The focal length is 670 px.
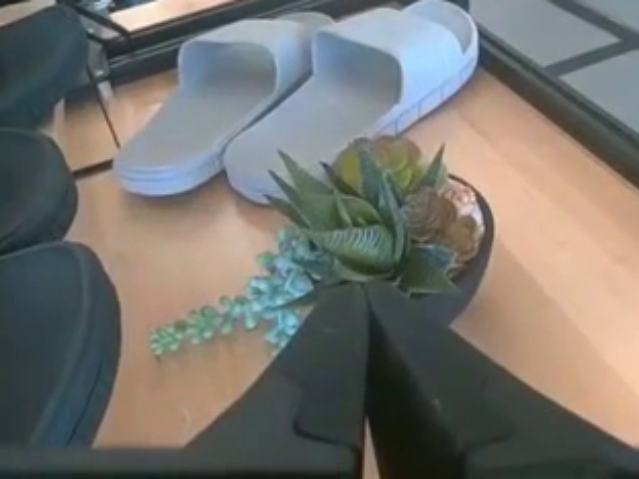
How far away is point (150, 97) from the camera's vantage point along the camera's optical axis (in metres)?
0.62

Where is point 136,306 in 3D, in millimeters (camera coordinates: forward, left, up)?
(424, 116, -42)

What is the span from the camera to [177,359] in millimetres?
388

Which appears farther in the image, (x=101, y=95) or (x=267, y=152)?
(x=101, y=95)

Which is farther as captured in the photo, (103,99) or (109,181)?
(103,99)

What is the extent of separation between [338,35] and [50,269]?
38.1cm

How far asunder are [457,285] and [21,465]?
0.975 feet

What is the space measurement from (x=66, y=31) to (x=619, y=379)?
330mm

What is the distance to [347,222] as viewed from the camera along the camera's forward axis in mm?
303

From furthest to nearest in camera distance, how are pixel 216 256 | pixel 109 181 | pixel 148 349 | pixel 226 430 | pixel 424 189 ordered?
pixel 109 181, pixel 216 256, pixel 148 349, pixel 424 189, pixel 226 430

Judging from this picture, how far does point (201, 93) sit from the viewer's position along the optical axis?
559mm

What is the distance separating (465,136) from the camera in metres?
0.50

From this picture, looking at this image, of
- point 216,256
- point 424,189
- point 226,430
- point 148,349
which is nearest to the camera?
point 226,430

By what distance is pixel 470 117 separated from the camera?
0.52m

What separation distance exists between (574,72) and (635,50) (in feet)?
0.78

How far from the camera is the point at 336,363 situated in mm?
75

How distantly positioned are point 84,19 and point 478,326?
526 mm

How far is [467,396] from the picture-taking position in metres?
0.07

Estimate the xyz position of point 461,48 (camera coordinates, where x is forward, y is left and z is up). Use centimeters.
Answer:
(53.2, -11.4, 15.3)

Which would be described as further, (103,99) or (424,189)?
(103,99)

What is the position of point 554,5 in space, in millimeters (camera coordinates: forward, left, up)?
(2466, -872, 873)

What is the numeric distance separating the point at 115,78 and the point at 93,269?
0.51 m

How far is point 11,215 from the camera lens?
215 millimetres
